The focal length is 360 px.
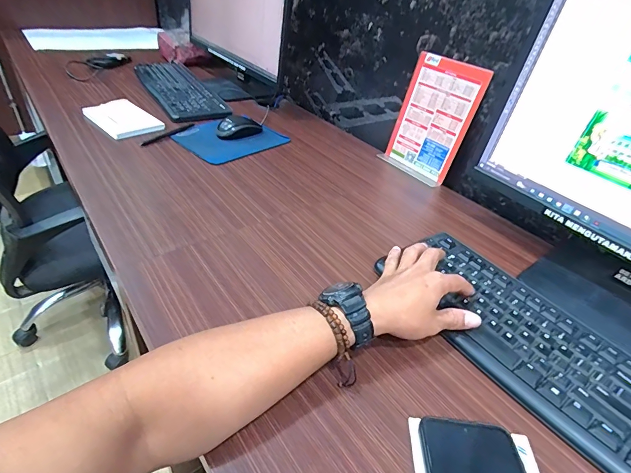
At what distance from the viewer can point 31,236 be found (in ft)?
2.612

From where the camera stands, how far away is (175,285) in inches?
16.97

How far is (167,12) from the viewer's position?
1.693 m

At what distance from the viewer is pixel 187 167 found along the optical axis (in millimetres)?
669

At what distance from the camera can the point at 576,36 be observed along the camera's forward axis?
0.455m

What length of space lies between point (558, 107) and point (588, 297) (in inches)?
9.90

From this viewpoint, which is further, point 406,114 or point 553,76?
point 406,114

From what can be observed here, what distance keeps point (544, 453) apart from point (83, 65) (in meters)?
1.348

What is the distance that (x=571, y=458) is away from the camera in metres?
0.336

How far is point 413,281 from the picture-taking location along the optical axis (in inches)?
15.29

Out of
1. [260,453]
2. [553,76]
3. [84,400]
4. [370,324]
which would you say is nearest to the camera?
[84,400]

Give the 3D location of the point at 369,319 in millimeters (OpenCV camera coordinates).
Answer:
(50, 78, 346)

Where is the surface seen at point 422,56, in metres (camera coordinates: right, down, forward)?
(0.205, -0.350, 0.714)

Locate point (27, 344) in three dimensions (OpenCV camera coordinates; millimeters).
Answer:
(-957, 357, 1137)

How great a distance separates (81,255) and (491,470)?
974mm

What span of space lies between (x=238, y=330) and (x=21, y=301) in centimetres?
135.6

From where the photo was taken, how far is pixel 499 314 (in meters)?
0.441

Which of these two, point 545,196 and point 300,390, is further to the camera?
point 545,196

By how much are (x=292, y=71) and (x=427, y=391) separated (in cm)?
93.7

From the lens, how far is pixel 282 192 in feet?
2.062

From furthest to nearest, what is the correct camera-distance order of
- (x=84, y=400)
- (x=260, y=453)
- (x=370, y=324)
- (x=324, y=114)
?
(x=324, y=114) → (x=370, y=324) → (x=260, y=453) → (x=84, y=400)

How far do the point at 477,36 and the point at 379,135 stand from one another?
28.3 centimetres

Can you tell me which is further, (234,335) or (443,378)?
(443,378)
